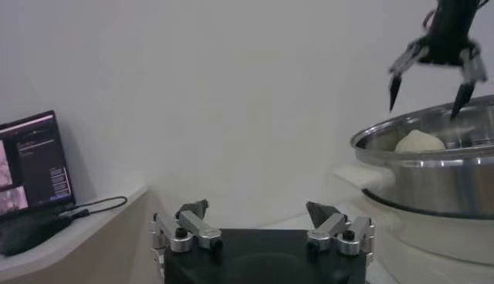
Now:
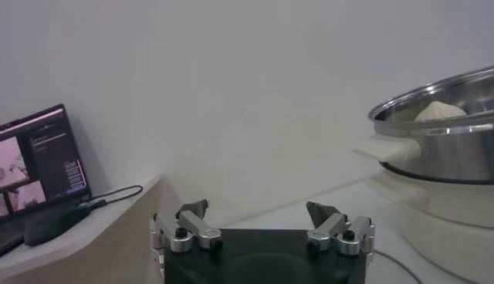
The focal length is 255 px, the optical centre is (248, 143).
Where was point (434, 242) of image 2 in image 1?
[408, 270]
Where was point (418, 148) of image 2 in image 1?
[393, 178]
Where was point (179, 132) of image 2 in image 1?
[169, 144]
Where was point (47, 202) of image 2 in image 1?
[29, 209]
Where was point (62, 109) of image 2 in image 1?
[52, 115]
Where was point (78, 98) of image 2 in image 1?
[69, 105]
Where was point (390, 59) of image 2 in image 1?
[377, 86]
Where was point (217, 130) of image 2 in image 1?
[206, 144]
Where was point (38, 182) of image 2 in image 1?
[21, 188]
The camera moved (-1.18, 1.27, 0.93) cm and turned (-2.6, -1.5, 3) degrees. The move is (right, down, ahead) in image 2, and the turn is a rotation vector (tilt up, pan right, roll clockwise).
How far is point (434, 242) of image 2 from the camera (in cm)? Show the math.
Match in image 1: (408, 270)
Lens distortion: small
Without the rotation = (408, 270) rotated by (2.6, 1.5, -3) degrees = (420, 249)
Disparity in x = 420 - 434 = -14 px
Pixels from centre = 420 - 248 = 172 px
Depth = (focal length * move right - pixels from centre * move ahead) / disparity = (255 * (-1.18) - 172 * 0.93) / (-14) = (-300.9 - 159.96) / (-14) = -460.86 / (-14) = 32.9 cm
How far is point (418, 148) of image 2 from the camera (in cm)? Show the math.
Match in image 1: (393, 178)
Lens distortion: small
Without the rotation = (393, 178) rotated by (2.6, 1.5, -3) degrees = (403, 159)
Disparity in x = 403 - 418 = -15 px
Pixels from centre = 403 - 248 = 155 px
Depth = (focal length * move right - pixels from centre * move ahead) / disparity = (255 * (-1.18) - 155 * 0.93) / (-15) = (-300.9 - 144.15) / (-15) = -445.05 / (-15) = 29.7 cm
